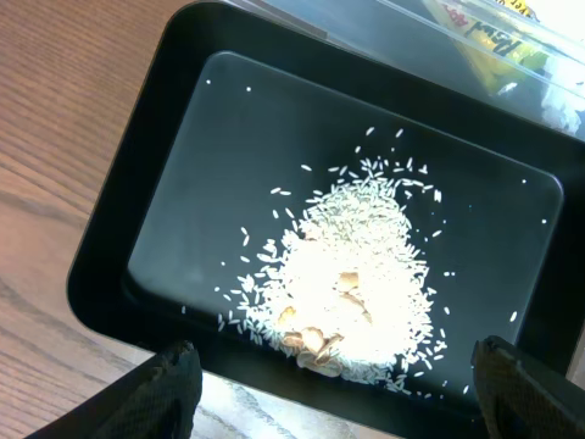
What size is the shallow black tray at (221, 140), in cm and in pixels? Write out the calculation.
Actual size ≈ 27.2 cm
Opposite edges: (118, 151), (581, 327)
Size in the image = √((581 - 118)² + (327 - 151)²) = 495 px
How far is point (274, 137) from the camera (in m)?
0.25
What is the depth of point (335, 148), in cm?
24.9
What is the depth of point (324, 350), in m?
0.24
